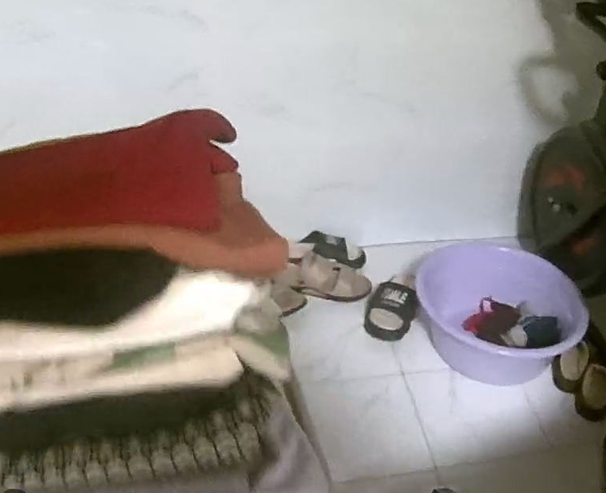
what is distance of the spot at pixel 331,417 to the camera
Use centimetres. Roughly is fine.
142 centimetres
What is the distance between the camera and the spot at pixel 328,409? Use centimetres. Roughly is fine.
144 centimetres
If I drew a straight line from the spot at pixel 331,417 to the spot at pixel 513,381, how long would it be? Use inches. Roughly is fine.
20 inches
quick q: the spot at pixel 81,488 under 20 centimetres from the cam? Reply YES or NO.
NO
